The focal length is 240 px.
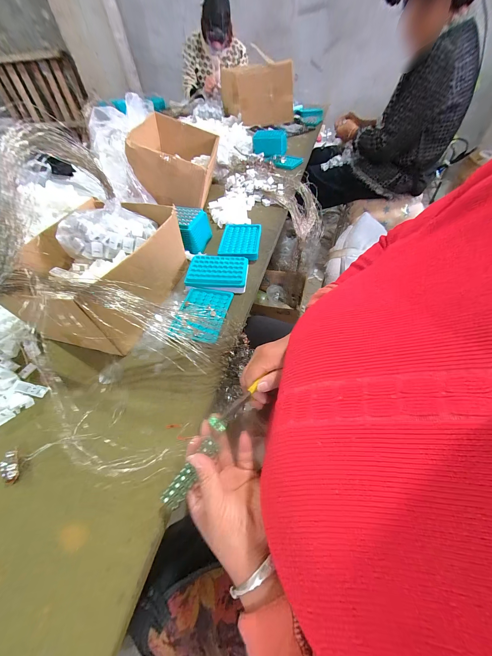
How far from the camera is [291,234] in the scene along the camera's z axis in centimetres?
163.4

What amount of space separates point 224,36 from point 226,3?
0.171 metres

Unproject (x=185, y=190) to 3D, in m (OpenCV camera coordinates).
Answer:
(-0.169, -0.381, 0.666)

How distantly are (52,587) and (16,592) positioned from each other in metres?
0.038

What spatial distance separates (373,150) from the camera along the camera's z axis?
42.35 inches

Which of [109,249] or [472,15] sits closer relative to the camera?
[109,249]

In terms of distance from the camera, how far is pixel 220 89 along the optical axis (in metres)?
1.532

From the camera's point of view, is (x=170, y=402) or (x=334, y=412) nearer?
(x=334, y=412)

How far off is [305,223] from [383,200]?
2.160 ft

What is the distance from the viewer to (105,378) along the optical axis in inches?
16.17

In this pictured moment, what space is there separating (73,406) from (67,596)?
0.227 metres

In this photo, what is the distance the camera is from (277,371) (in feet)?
1.061

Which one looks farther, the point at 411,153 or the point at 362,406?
the point at 411,153

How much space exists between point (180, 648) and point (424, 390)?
482 mm

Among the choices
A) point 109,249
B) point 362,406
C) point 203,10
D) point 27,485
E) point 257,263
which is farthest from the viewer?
point 203,10

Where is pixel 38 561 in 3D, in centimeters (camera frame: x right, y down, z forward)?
(-23.9, 26.9, 27.6)

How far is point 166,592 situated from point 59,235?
0.593 metres

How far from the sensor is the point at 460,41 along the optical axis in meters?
0.816

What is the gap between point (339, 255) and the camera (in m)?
0.945

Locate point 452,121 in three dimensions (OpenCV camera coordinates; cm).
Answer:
(81.9, -81.9, 95.2)

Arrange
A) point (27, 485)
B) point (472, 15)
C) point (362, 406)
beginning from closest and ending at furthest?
point (362, 406)
point (27, 485)
point (472, 15)

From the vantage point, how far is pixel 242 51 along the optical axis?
1.623 metres

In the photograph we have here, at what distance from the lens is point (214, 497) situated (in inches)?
9.76
